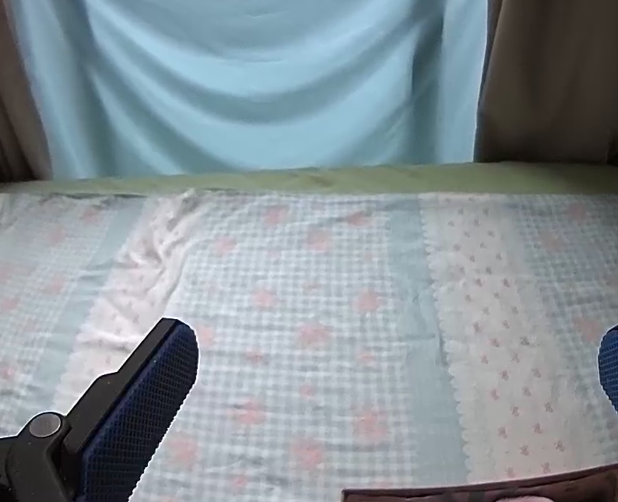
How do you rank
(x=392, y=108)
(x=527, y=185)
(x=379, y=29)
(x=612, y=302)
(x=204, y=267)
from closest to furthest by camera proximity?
(x=612, y=302), (x=204, y=267), (x=527, y=185), (x=379, y=29), (x=392, y=108)

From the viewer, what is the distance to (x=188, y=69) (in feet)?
3.735

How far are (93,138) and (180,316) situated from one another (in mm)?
788

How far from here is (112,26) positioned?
1066 mm

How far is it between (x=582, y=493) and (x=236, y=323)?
0.553 m

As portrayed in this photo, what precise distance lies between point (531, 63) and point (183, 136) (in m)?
0.906

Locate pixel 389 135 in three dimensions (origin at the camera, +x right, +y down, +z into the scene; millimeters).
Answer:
(210, -304, 1231)

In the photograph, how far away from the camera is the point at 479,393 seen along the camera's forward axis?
2.027ft

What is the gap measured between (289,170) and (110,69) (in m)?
0.582

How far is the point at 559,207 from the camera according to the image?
2.846 ft

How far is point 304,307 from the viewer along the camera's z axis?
0.768m

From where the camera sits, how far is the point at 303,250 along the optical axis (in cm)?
86.4

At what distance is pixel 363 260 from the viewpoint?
2.728 feet

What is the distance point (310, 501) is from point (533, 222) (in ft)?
2.110

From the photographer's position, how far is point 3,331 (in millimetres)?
766

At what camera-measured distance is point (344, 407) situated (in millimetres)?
632

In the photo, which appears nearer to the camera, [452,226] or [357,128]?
[452,226]

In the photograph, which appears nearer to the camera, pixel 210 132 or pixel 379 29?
pixel 379 29

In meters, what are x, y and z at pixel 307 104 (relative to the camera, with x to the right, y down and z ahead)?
(-0.009, -0.369, 1.183)

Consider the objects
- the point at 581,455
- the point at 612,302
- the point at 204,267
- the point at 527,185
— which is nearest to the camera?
the point at 581,455

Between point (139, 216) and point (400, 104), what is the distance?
27.34 inches

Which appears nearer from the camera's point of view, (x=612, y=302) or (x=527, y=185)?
(x=612, y=302)

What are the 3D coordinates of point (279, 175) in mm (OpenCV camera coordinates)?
(-67, -164, 1044)
